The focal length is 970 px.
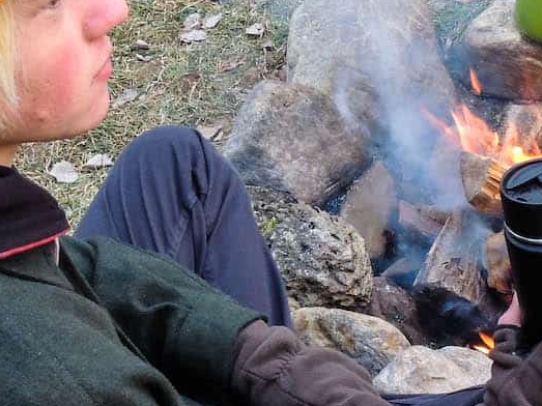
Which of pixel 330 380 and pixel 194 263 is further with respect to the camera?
pixel 194 263

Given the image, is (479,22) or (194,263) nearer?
(194,263)

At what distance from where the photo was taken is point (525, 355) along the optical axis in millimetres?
1934

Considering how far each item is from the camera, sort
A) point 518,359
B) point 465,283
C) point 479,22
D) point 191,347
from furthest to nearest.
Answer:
point 479,22 → point 465,283 → point 191,347 → point 518,359

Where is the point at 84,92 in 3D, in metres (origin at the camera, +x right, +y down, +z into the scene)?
(-0.31, -0.19, 1.66)

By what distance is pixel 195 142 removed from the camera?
8.35ft

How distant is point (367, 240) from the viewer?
11.8ft

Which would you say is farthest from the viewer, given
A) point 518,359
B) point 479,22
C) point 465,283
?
point 479,22

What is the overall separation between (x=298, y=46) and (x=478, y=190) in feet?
4.06

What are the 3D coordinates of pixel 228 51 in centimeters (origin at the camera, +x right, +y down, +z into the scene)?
(-20, -73, 470)

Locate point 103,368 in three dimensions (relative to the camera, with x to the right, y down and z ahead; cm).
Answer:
(-24, 24, 146)

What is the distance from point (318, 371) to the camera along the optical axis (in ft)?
6.93

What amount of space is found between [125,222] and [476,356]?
1.15 metres

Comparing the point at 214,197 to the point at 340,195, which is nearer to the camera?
the point at 214,197

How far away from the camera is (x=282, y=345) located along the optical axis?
2146mm

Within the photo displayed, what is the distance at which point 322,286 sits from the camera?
10.3 ft

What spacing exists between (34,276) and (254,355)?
2.21ft

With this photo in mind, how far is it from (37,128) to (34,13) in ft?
0.62

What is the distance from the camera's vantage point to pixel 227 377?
2129 millimetres

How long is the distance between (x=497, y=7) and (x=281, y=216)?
4.62ft

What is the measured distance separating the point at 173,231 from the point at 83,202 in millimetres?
1602

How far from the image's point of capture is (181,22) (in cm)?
501

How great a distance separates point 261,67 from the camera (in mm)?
4537
